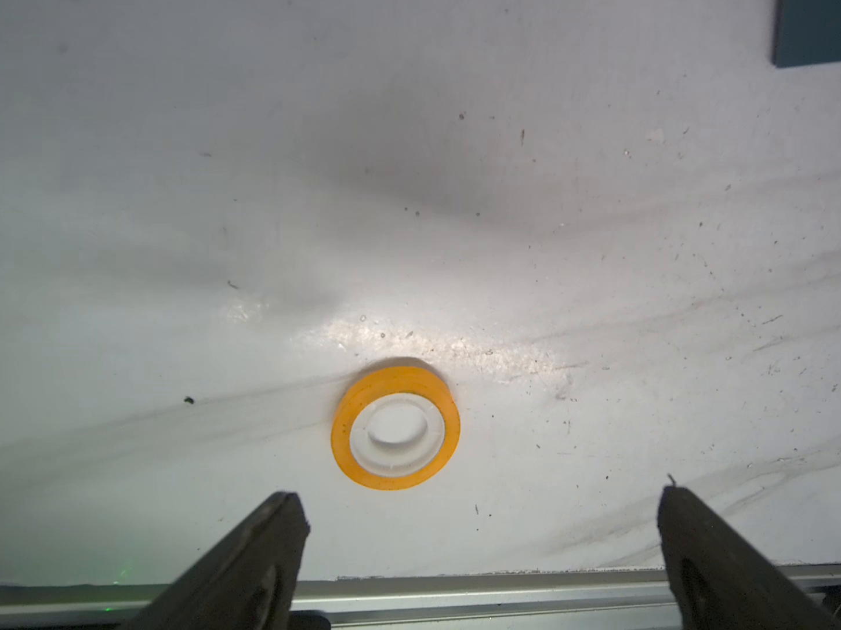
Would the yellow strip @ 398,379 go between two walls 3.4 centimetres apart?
no
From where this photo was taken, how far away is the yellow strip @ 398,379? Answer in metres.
Estimated at 0.160 metres.
